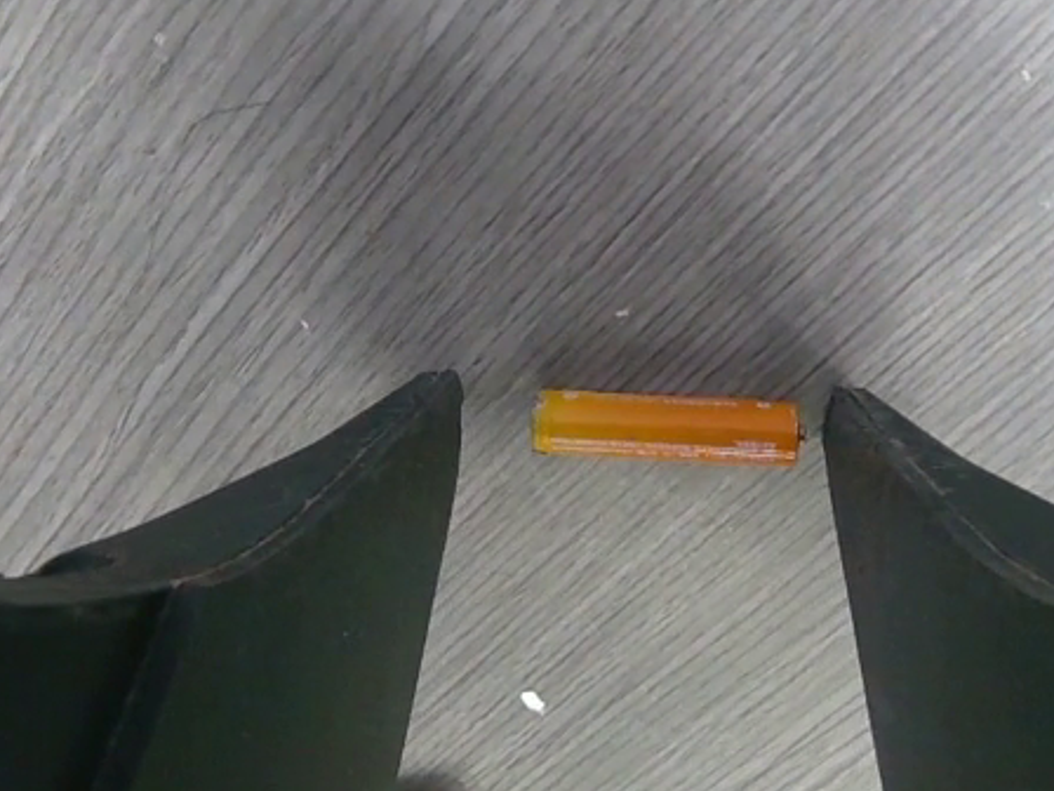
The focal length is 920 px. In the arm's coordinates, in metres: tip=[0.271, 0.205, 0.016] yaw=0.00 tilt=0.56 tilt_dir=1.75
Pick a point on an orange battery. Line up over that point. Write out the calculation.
Orange battery: pixel (739, 431)
Going straight down, the gripper lands at: (640, 407)
Gap right in the picture ~ 0.016 m
Gap up in the picture ~ -0.002 m
Picture right, in the arm's axes = (cos(yaw), sin(yaw)) = (cos(0.00), sin(0.00)) = (1.000, 0.000)
Picture up, in the arm's axes = (-sin(yaw), cos(yaw)) = (0.000, 1.000)
Move = gap right * picture right + gap up * picture up = 0.016 * (1.000, 0.000) + (-0.002) * (0.000, 1.000) = (0.016, -0.002) m
Goal = tip + move = (0.271, 0.205) + (0.016, -0.002) = (0.287, 0.203) m
Distance to move = sqrt(0.016**2 + (-0.002)**2) = 0.016 m
Lined up to begin with (within 0.02 m)? 0.016 < 0.02, so yes
